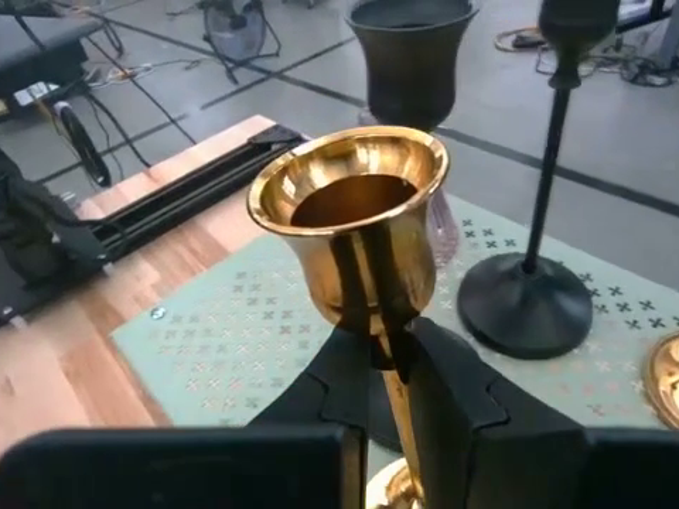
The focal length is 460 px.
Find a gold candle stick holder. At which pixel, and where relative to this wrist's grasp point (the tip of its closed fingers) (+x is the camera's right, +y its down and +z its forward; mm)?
(358, 232), offset (-9, -23, -38)

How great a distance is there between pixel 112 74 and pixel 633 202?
3.851 m

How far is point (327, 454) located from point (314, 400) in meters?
0.031

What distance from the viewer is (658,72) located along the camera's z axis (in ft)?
8.917

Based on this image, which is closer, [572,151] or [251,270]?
[251,270]

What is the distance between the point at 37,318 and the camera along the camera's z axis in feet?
1.706

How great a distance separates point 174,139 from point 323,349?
3.014 meters

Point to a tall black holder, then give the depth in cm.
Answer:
(529,306), 22.7 cm

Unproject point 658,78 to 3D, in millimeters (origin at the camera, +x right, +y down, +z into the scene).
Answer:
(1845, -1019, 2619)

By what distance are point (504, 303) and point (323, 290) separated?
6.86 inches

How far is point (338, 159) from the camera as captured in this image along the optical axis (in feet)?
0.308

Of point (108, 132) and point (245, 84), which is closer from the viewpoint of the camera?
point (108, 132)

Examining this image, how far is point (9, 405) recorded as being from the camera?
1.435 ft

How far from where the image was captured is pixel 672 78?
2.608 m

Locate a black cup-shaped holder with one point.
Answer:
[408,57]

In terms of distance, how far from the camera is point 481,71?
296.1 cm

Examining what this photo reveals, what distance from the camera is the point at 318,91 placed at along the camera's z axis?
307.6cm

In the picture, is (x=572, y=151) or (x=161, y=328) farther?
(x=572, y=151)

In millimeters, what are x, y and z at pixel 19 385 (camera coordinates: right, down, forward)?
(-316, 129, 453)

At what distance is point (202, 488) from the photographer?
0.036 m
